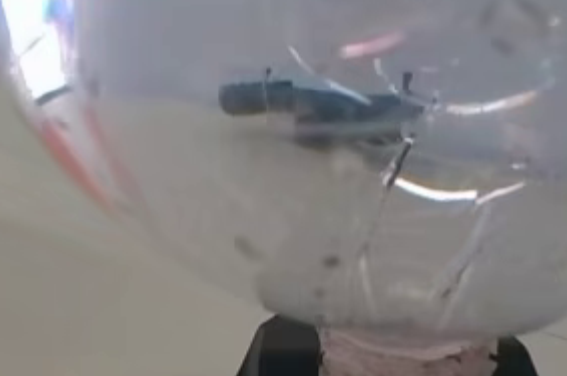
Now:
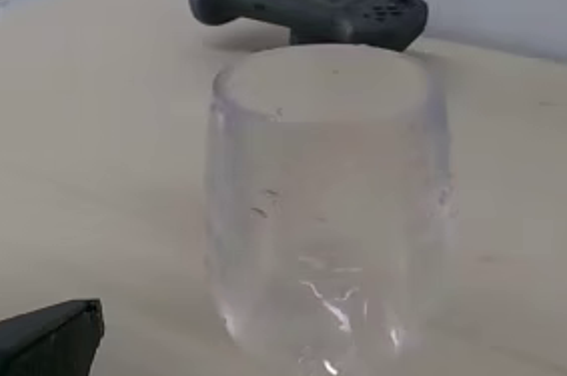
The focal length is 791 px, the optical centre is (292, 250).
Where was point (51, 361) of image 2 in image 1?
on the gripper
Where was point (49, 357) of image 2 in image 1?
on the gripper
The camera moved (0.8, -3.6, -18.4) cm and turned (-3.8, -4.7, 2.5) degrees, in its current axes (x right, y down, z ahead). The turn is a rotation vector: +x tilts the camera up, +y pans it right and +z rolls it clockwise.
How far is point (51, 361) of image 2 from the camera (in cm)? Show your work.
Match in image 1: it moves with the camera, so can't triangulate
Depth by eye ≈ 8.5 cm
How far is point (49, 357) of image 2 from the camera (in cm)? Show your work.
Match in image 1: it moves with the camera, so can't triangulate
Depth by eye ≈ 8.4 cm
